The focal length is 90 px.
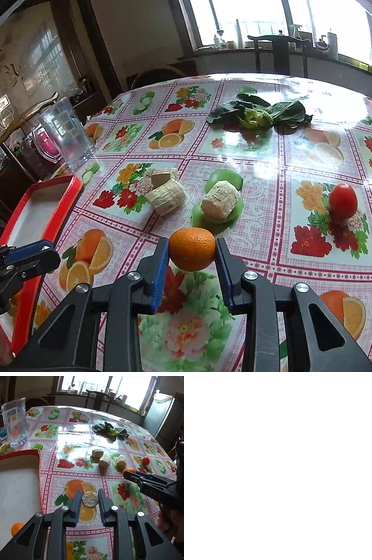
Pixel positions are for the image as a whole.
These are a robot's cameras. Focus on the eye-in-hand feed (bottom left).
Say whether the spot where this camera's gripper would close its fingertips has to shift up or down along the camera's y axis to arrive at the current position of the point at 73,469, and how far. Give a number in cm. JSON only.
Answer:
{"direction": "up", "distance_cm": 3.4}

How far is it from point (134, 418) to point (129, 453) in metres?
1.63

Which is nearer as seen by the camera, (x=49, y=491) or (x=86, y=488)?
(x=49, y=491)

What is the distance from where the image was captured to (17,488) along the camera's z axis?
12.8cm

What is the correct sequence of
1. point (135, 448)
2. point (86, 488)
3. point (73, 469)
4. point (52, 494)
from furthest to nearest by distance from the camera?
1. point (135, 448)
2. point (73, 469)
3. point (86, 488)
4. point (52, 494)

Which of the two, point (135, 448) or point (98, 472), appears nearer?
point (98, 472)

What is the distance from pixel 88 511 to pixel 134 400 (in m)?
2.01

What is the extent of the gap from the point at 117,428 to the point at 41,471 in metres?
0.38

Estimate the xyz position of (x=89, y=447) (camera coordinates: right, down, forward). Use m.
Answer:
(-0.008, -0.065, 0.270)

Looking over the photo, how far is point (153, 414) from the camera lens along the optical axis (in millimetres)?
1101

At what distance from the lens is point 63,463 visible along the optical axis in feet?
0.68

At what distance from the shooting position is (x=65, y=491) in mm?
162

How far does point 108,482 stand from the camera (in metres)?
0.20

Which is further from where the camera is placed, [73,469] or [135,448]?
[135,448]

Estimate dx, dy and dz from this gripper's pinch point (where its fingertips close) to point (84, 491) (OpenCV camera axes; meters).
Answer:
(-0.011, 0.011, 0.043)

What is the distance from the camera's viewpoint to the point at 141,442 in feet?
1.31

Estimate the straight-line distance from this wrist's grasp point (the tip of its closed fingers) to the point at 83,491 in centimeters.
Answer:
4.5

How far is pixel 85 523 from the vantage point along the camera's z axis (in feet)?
0.43

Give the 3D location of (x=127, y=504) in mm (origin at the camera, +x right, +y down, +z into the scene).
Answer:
(82, 84, 175)

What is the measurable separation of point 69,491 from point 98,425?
31.1 centimetres

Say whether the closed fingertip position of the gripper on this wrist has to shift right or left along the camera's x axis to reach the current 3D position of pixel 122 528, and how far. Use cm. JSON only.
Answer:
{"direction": "right", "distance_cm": 2.8}

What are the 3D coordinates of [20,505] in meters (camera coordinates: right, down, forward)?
(-0.135, 0.071, 0.111)

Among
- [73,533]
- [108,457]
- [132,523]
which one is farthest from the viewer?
[108,457]

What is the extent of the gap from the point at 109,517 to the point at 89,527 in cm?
8.5

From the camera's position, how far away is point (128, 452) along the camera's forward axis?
1.027ft

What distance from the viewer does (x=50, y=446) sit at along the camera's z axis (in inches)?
9.16

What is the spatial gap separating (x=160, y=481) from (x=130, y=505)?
94 millimetres
